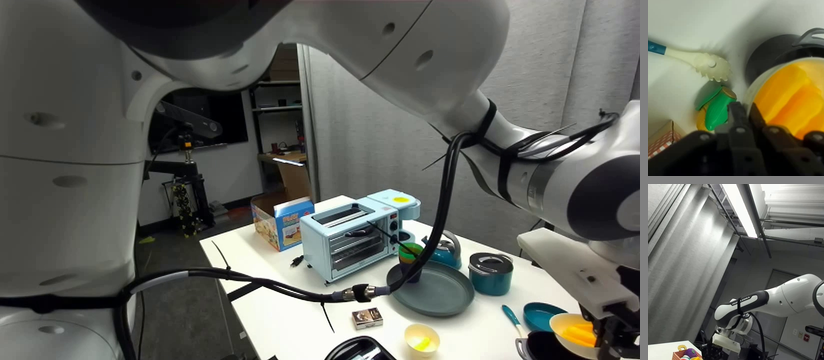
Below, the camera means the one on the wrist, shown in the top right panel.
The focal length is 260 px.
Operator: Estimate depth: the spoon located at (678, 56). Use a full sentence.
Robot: The scene depth at the spoon located at (678, 56) is 35.0 cm.
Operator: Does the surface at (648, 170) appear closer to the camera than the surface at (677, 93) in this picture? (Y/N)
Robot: Y
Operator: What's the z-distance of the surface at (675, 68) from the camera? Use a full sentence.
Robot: The distance between the lens and the surface at (675, 68) is 36.5 cm.
